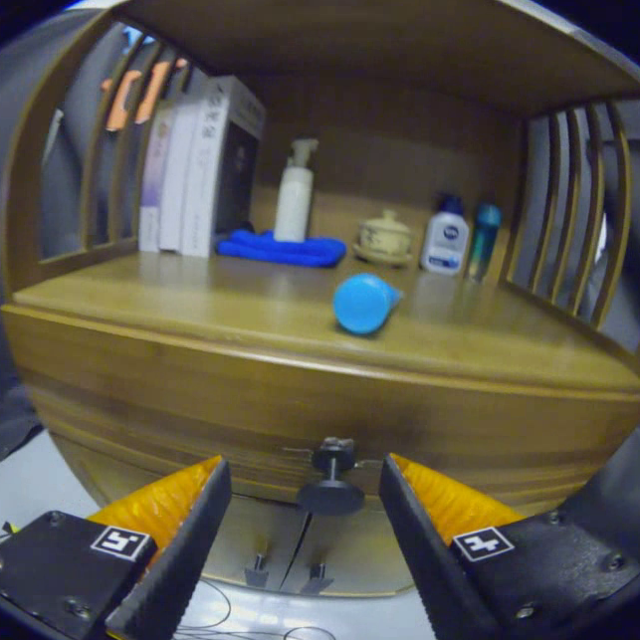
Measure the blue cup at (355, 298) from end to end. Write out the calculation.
Real size ≈ 3.1 cm
Opposite edges: (338, 287), (386, 319)
Size in the image = √((386 − 338)² + (319 − 287)²) = 58 px
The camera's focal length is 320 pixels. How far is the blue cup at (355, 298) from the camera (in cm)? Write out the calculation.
Depth = focal length × real size / size in the image = 320 × 3.1 / 58 = 17.1 cm
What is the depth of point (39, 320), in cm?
15.9
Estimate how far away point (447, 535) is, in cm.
7.7
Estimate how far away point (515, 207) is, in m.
0.395
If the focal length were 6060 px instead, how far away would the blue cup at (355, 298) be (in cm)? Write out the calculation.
Depth = focal length × real size / size in the image = 6060 × 3.1 / 58 = 323.9 cm
